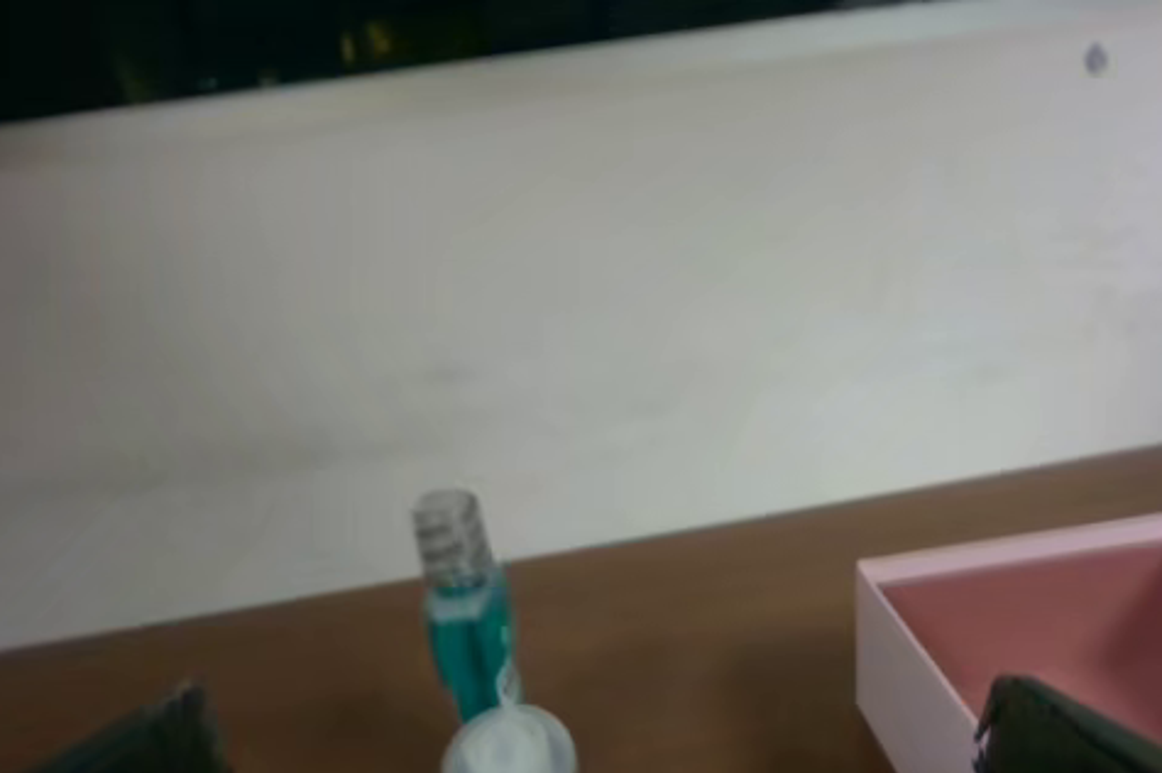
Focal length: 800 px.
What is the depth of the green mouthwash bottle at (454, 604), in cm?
35.7
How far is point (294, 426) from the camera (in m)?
0.613
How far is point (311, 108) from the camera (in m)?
0.542
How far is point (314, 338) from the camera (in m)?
0.593
